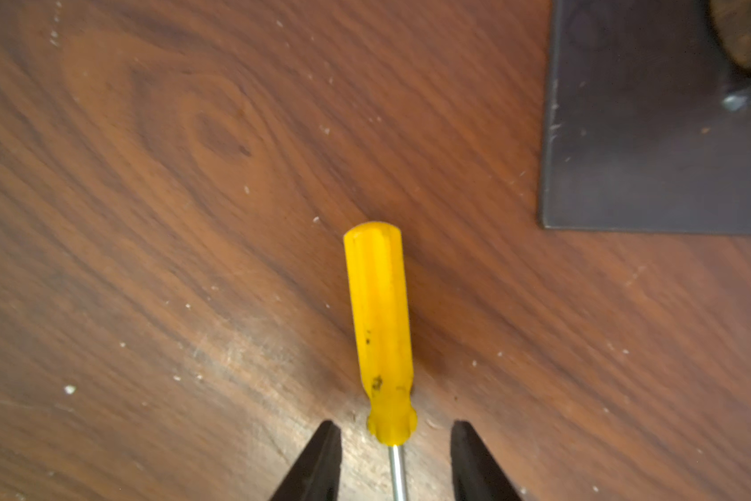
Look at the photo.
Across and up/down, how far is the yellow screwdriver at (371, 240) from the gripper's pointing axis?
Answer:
Left by 0.6 cm, up by 5.1 cm.
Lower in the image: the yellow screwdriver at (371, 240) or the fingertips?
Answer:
The fingertips.
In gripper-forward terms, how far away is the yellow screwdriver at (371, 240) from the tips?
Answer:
About 1.9 cm.
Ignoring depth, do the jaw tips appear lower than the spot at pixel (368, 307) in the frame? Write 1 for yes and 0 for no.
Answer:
1.
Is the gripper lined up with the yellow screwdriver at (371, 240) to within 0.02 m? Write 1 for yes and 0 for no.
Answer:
0
